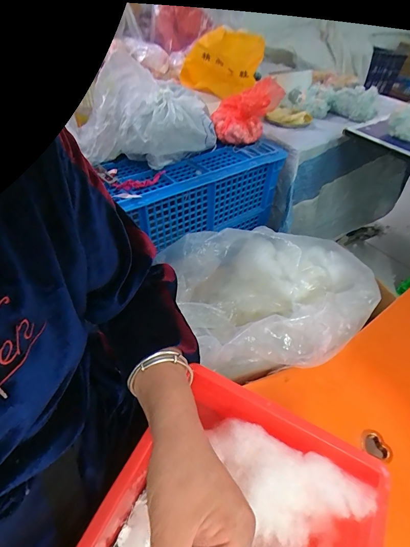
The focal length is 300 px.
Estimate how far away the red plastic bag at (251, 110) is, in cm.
71.2
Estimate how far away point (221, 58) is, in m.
0.756
